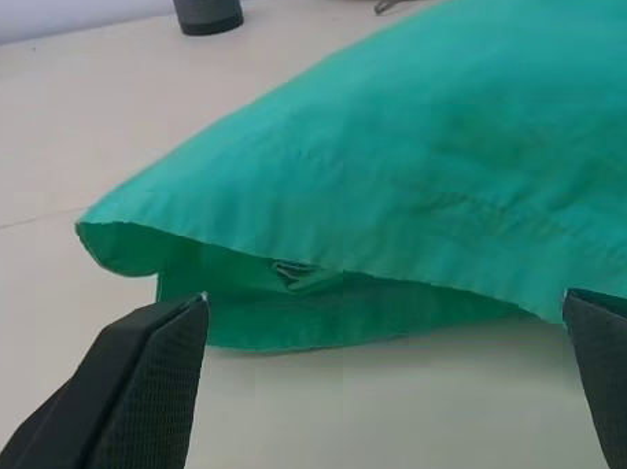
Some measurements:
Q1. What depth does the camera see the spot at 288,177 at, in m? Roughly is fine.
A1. 0.15m

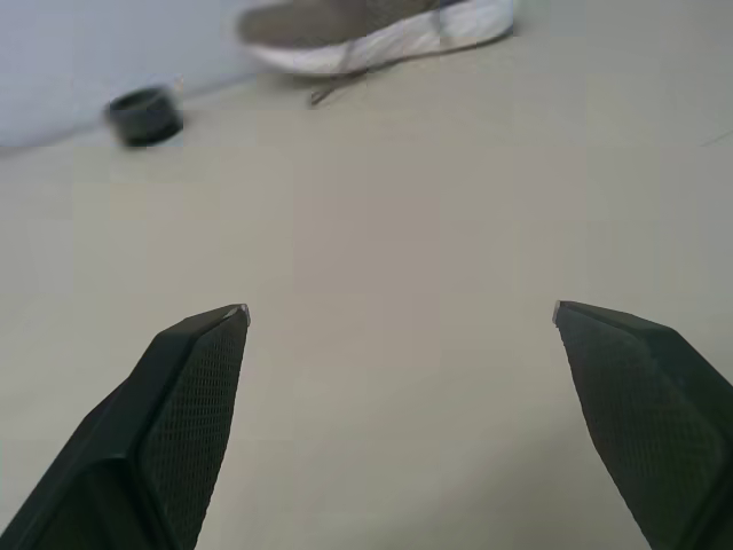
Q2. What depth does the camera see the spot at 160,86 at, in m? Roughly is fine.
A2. 0.46m

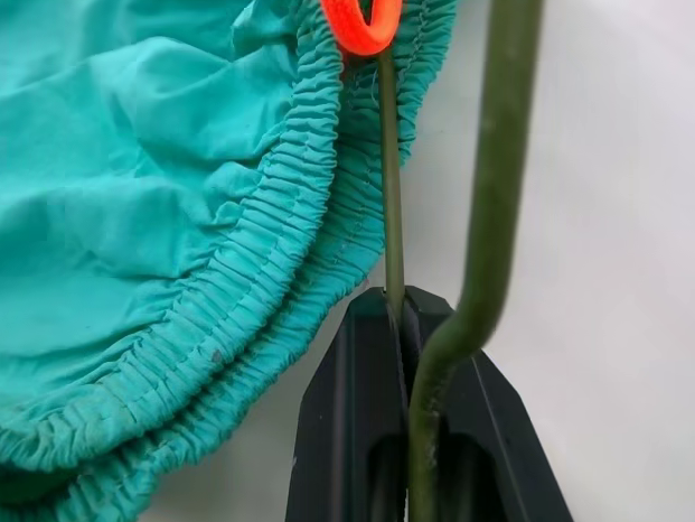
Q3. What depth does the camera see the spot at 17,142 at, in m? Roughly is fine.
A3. 0.11m

